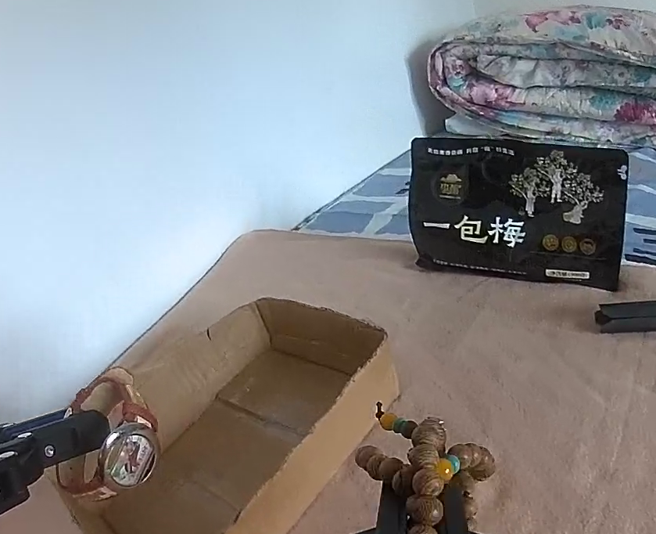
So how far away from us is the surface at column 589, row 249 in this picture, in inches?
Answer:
17
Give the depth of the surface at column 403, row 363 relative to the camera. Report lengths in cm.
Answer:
43
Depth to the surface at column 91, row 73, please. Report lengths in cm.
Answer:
51
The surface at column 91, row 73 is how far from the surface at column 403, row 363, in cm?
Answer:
51
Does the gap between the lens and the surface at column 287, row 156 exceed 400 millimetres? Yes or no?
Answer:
Yes
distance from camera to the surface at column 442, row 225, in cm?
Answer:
52
